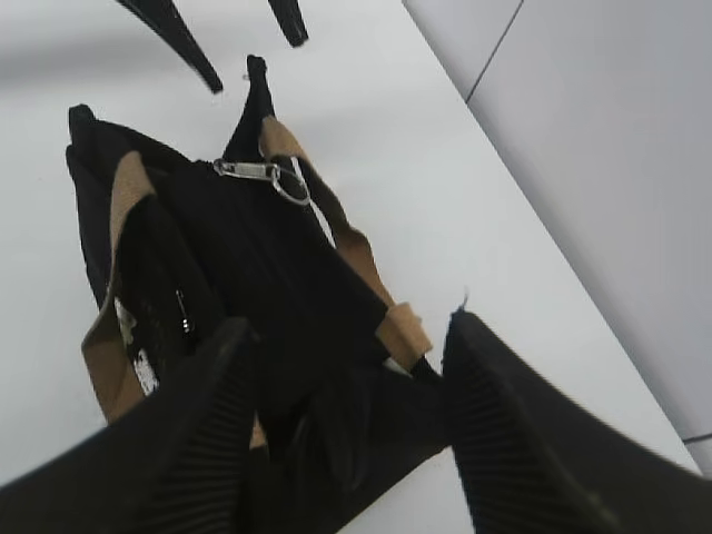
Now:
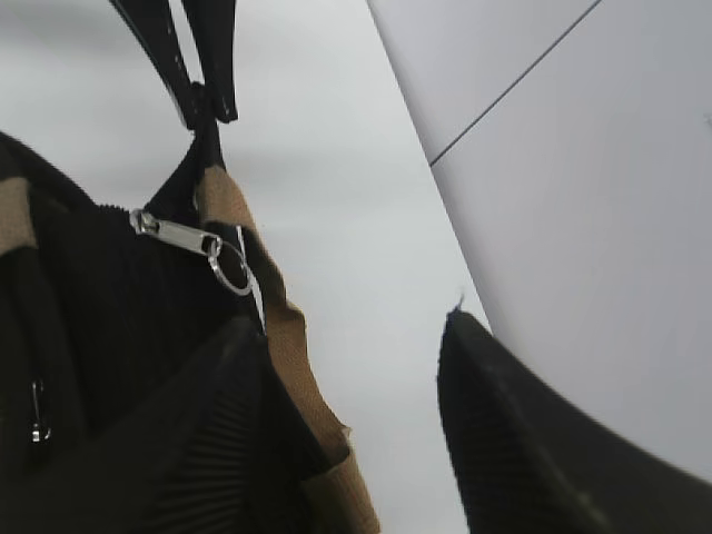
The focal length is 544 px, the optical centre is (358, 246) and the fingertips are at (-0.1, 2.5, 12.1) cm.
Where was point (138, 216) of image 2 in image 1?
[218, 164]
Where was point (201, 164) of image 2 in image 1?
[259, 117]
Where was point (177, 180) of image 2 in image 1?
[242, 132]
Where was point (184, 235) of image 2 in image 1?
[252, 169]
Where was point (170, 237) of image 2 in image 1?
[243, 173]
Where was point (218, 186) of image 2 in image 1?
[274, 129]
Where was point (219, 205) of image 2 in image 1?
[277, 143]
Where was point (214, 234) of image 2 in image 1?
[272, 163]
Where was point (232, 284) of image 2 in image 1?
[293, 197]
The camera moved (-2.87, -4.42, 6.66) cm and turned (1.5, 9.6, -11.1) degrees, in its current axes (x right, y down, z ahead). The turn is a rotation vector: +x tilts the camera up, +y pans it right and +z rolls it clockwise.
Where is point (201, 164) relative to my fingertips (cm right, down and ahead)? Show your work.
Same point in image 1: (259, 117)
Lens distortion: small
Without the rotation = (259, 117) rotated by (-1.5, -9.6, 11.1) degrees = (189, 101)
Shift in y = 101 - 164 = -63 px
Pixels from centre = 101 - 246 = -145 px
Depth = (focal length · move down - pixels from centre · move ahead) / shift = (544 · (-4.42) - (-145) · 6.66) / (-63) = (-2404.48 - (-965.7)) / (-63) = -1438.78 / (-63) = 22.8 cm
Right of the camera = (x - centre x) · depth / focal length = (201 - 358) · 22.8 / 544 = -6.6 cm
Down from the camera = (y - centre y) · depth / focal length = (164 - 246) · 22.8 / 544 = -3.4 cm
From the fingertips = (right, down, depth) - fingertips = (-6.6, -3.4, 22.8) - (-0.1, 2.5, 12.1) = (-6.5, -5.9, 10.7) cm
Would the fingertips close on that exact spot? no
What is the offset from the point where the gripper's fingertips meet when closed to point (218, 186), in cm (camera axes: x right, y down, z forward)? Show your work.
Same point in image 1: (274, 129)
Lens distortion: small
Without the rotation = (274, 129) rotated by (-1.5, -9.6, 11.1) degrees = (203, 116)
Shift in y = 116 - 186 = -70 px
Pixels from centre = 116 - 246 = -130 px
Depth = (focal length · move down - pixels from centre · move ahead) / shift = (544 · (-4.42) - (-130) · 6.66) / (-70) = (-2404.48 - (-865.8)) / (-70) = -1538.68 / (-70) = 22.0 cm
Right of the camera = (x - centre x) · depth / focal length = (218 - 358) · 22.0 / 544 = -5.7 cm
Down from the camera = (y - centre y) · depth / focal length = (186 - 246) · 22.0 / 544 = -2.4 cm
From the fingertips = (right, down, depth) - fingertips = (-5.7, -2.4, 22.0) - (-0.1, 2.5, 12.1) = (-5.6, -4.9, 9.9) cm
Would the fingertips close on that exact spot? no
